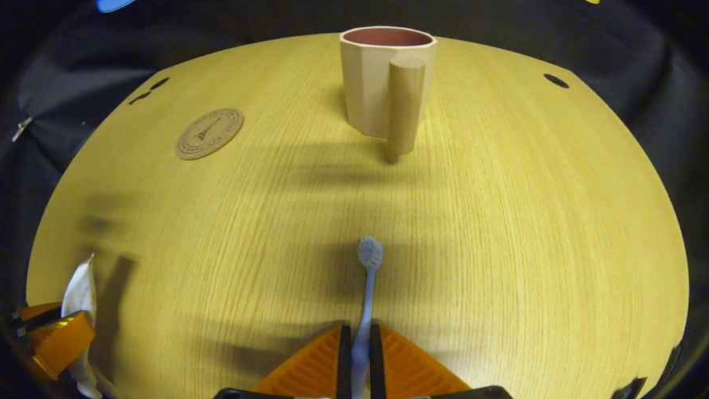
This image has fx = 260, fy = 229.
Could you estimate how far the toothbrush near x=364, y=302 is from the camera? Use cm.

14.6 cm

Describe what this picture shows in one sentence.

An orange-fingered gripper holds a light blue toothbrush over a wooden table with a pinkish mug and a round coaster on it, while another orange gripper at the left holds a white object.

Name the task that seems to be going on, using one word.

Tidying

